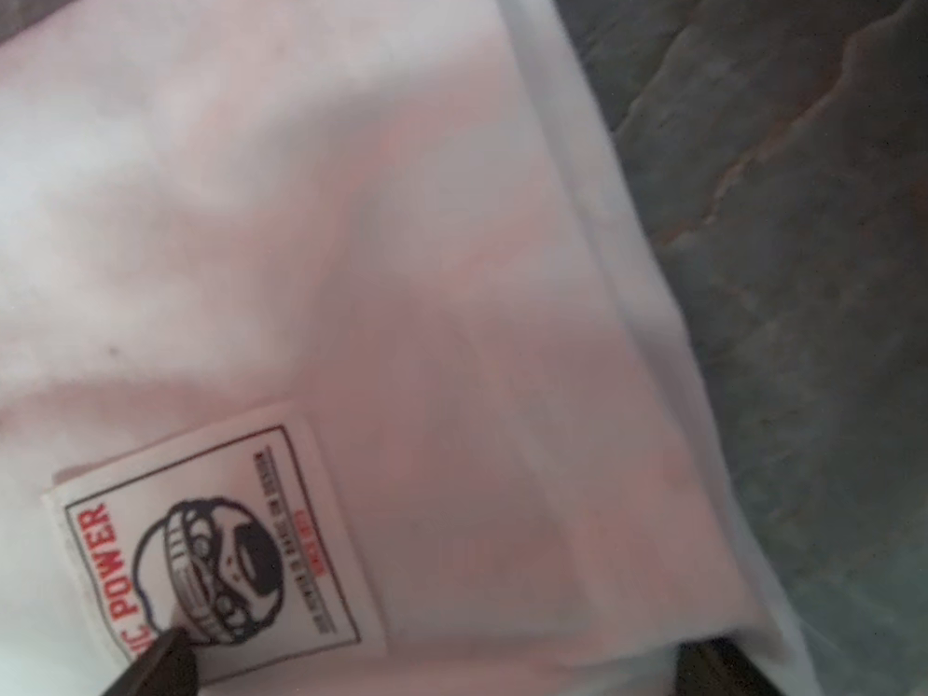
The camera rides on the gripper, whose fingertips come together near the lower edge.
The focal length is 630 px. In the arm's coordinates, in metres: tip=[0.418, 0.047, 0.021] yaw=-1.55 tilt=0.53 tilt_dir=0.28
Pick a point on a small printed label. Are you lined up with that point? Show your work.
Small printed label: at (212, 548)
Spot straight below the gripper: (429, 642)
Error right in the picture ≈ -0.035 m
Error up in the picture ≈ 0.016 m
Picture right, in the arm's axes = (cos(yaw), sin(yaw)) = (cos(-1.55), sin(-1.55)) = (0.021, -1.000)
Picture up, in the arm's axes = (-sin(yaw), cos(yaw)) = (1.000, 0.021)
Move = error right · picture right + error up · picture up = -0.035 · (0.021, -1.000) + 0.016 · (1.000, 0.021) = (0.015, 0.035) m
Goal = tip + move = (0.418, 0.047) + (0.015, 0.035) = (0.433, 0.082) m
Length of the move = √(0.015² + 0.035²) = 0.038 m
Lined up (within 0.02 m)? 0.038 ≥ 0.02, so no
